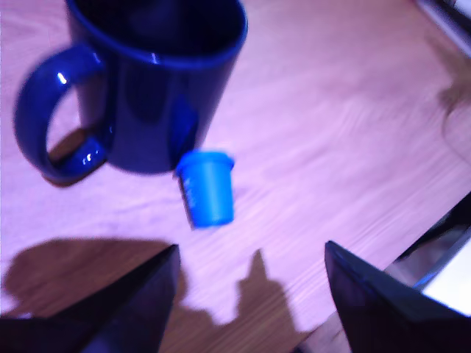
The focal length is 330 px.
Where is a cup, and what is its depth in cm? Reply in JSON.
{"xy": [148, 64], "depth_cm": 13.4}
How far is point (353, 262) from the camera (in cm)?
10.7
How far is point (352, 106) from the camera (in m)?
0.31
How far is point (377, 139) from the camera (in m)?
0.30
